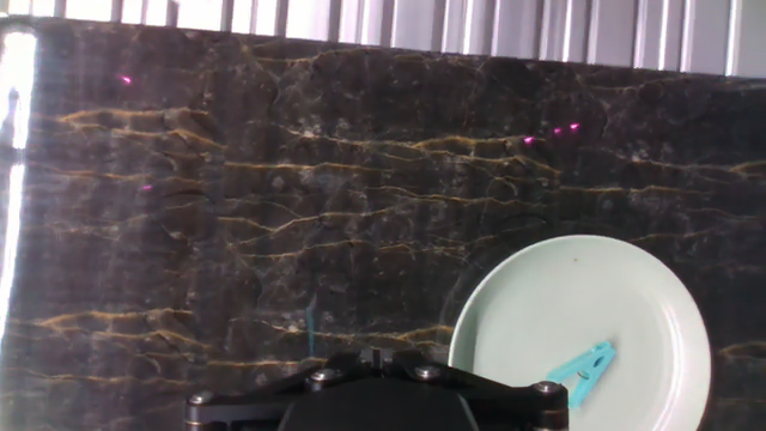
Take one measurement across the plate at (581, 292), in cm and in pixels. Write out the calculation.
Actual span: about 19.0 cm
Edge pixels: (488, 275), (708, 394)
Span in pixels = sqrt((708 - 488)^2 + (394 - 275)^2) = 250 px
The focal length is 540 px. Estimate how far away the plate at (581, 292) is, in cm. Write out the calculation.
Distance = focal length * actual span / span in pixels = 540 * 19.0 / 250 = 41.0 cm
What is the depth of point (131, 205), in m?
0.389
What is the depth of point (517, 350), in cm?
41.1
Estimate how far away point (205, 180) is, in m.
0.394
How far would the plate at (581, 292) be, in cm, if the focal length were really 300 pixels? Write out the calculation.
Distance = focal length * actual span / span in pixels = 300 * 19.0 / 250 = 22.8 cm
